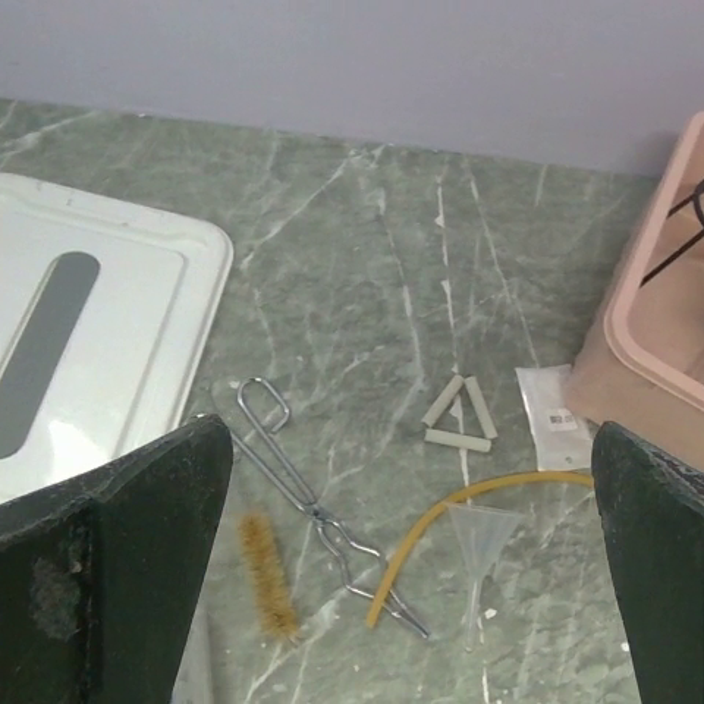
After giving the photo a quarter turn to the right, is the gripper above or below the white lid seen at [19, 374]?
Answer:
below
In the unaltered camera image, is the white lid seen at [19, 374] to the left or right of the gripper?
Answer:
left
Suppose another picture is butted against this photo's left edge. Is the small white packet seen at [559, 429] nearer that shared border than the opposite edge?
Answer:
no
